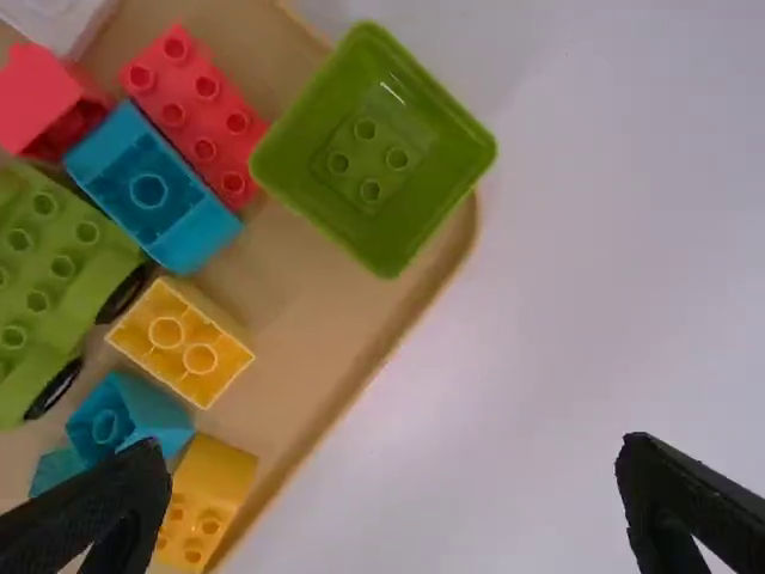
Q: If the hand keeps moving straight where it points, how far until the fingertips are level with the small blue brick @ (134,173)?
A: 10.3 centimeters
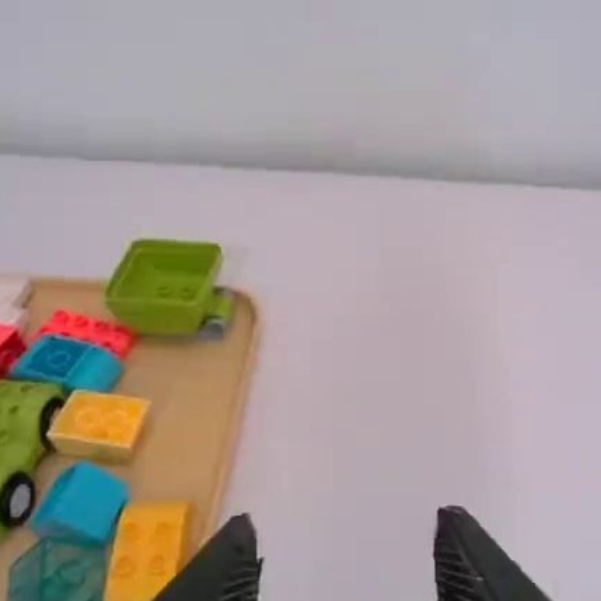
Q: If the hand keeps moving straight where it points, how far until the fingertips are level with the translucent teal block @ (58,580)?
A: 11.2 centimeters
